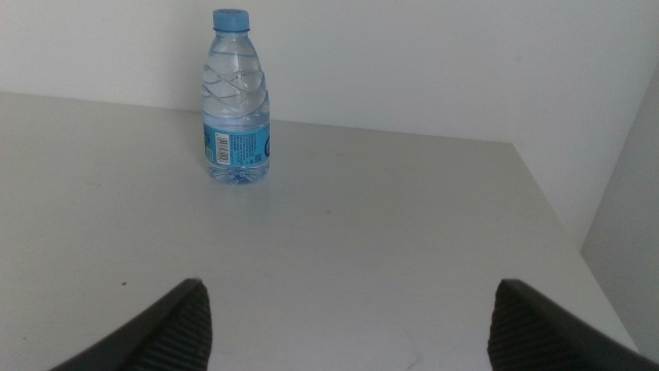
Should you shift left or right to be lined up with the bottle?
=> Left
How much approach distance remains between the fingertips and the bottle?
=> 13.8in
